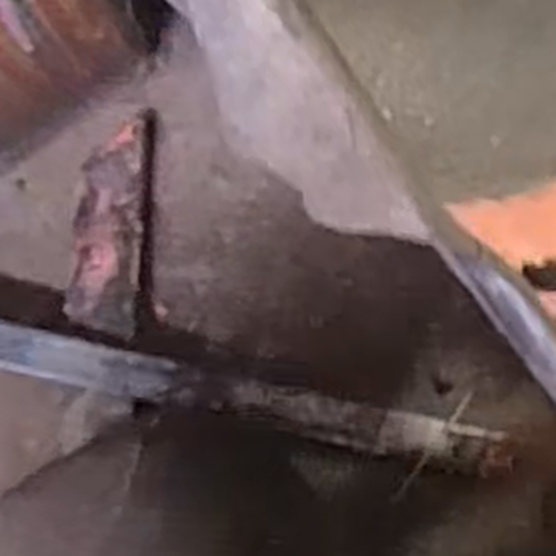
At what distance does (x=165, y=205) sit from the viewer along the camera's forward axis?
484 millimetres

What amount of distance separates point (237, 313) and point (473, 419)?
9.8cm

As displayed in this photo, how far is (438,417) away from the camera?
47.3cm

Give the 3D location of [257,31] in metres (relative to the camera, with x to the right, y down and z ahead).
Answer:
(-0.004, -0.046, 0.231)

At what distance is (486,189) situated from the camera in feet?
1.343

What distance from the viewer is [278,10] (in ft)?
0.757

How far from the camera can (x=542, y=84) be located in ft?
1.433

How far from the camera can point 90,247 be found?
18.87 inches

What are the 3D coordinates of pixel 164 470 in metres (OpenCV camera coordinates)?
(-0.032, 0.055, 0.366)

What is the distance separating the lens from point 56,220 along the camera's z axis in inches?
19.18

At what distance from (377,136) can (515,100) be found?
0.680 ft

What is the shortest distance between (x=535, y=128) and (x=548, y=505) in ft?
0.468

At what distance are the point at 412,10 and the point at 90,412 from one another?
0.194 meters

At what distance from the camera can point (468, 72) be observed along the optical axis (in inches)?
17.60

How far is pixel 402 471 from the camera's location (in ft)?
1.513

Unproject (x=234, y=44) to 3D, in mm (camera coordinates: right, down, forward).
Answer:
(-8, -43, 231)
